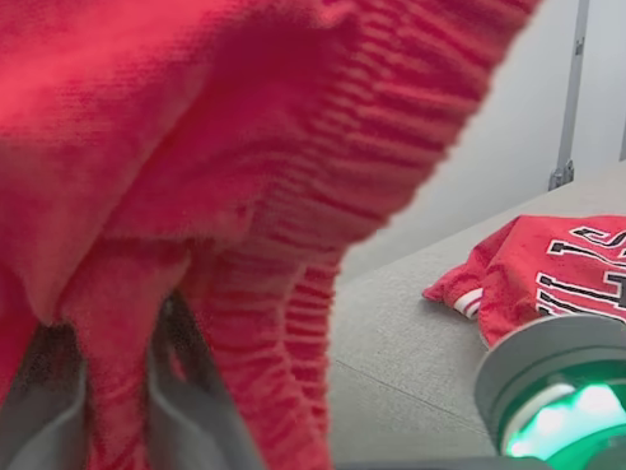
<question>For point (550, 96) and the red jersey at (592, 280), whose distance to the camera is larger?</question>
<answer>point (550, 96)</answer>
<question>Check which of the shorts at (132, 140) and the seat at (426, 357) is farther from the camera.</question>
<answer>seat</answer>
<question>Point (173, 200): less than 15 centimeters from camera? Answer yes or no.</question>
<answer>Yes.</answer>
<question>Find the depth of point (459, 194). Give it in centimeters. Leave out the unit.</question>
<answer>126.6</answer>
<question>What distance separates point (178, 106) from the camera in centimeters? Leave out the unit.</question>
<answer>7.5</answer>
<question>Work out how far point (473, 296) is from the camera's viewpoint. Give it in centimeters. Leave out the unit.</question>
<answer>57.2</answer>
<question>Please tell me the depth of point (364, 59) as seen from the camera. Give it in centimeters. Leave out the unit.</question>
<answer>8.4</answer>
